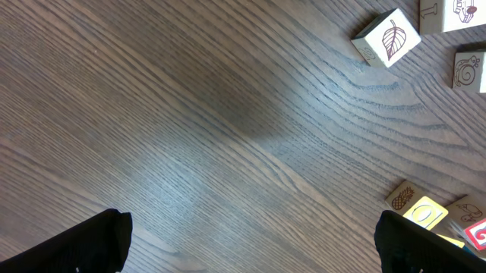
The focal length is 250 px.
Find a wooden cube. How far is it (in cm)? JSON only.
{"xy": [383, 42], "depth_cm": 17.8}
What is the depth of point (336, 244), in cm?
26.9
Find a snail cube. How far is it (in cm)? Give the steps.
Position in the image: (469, 75)
Endpoints: (469, 51), (469, 90)
Apparent size = 90 - 51 = 39 px
Real size: about 3.0 cm
Depth = focal length * real size / apparent size = 250 * 3.0 / 39 = 19.2 cm
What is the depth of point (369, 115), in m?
0.225
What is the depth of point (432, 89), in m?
0.215
